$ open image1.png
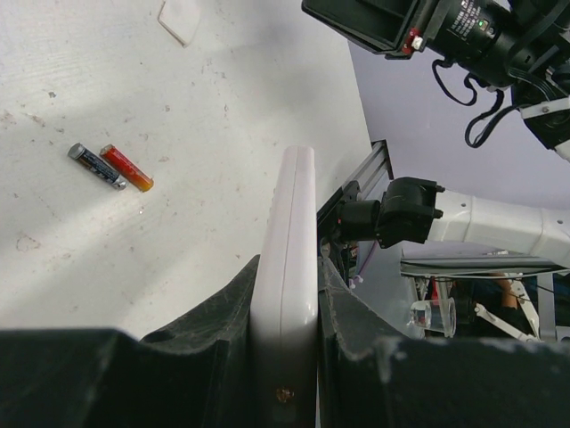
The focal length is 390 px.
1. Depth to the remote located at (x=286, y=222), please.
12.4 centimetres
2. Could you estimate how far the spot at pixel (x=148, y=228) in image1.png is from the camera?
30.8 centimetres
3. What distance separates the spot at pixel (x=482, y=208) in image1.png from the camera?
49.4 centimetres
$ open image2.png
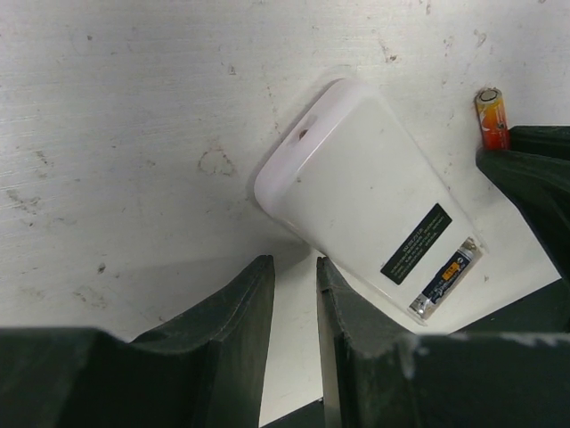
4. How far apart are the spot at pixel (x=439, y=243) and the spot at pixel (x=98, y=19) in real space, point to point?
14.7 centimetres
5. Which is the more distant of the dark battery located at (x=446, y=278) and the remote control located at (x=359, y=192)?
the dark battery
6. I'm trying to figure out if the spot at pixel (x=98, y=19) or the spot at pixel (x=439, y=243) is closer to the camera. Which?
the spot at pixel (x=98, y=19)
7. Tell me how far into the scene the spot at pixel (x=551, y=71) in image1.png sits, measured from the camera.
32.3 centimetres
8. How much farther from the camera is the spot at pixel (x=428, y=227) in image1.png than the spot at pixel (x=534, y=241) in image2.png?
25.5 centimetres
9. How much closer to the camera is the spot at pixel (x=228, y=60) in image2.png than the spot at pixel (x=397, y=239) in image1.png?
41.7 centimetres
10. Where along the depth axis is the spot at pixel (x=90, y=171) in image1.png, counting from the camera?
27.1 centimetres
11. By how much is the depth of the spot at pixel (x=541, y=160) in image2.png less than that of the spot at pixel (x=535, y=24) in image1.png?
14.8 centimetres
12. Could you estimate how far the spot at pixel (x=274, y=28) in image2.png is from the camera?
11.5 centimetres
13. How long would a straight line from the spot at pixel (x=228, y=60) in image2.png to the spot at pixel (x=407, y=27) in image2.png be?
6.7 centimetres
